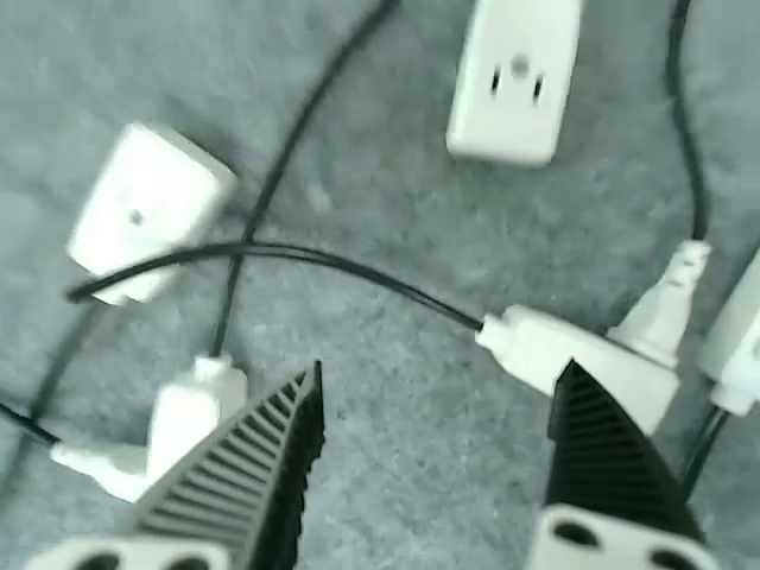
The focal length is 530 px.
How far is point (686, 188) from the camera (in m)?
0.170
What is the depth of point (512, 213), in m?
0.175
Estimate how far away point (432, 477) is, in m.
0.193
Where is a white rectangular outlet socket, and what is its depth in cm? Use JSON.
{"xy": [520, 46], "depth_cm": 14.8}
